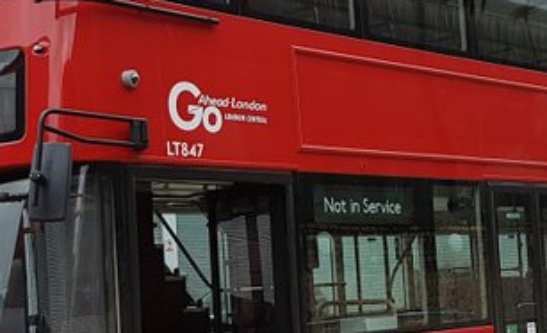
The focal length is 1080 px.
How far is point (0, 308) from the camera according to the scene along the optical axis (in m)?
5.47

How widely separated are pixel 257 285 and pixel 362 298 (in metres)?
0.79

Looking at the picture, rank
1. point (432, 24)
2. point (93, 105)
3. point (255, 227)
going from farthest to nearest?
1. point (432, 24)
2. point (255, 227)
3. point (93, 105)

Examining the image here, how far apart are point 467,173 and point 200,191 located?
226 centimetres

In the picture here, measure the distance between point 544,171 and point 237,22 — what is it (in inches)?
139

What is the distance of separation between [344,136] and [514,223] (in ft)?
6.92

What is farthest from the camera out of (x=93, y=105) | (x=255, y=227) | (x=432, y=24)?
(x=432, y=24)

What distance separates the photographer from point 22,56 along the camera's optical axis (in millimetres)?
5637

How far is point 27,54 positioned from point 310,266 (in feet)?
7.44

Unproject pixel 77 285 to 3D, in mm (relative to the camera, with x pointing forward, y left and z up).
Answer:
(5447, 985, -599)

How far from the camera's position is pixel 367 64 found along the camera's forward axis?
737cm

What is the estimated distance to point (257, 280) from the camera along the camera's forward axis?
6.75 meters

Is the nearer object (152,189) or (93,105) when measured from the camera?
(93,105)

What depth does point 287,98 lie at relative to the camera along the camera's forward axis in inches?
266

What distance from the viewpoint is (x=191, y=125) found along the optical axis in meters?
6.08

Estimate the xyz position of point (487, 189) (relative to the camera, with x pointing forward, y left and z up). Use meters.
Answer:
(8.28, -1.65, -0.18)

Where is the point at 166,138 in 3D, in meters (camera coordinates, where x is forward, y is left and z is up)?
(5.91, 0.59, 0.16)

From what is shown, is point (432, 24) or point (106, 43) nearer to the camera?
point (106, 43)

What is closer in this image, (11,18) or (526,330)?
(11,18)

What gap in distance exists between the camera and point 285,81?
6.75 meters

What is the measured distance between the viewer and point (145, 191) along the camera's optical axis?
7.03 metres

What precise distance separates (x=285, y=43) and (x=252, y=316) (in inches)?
68.2

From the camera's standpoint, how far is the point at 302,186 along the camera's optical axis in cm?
678
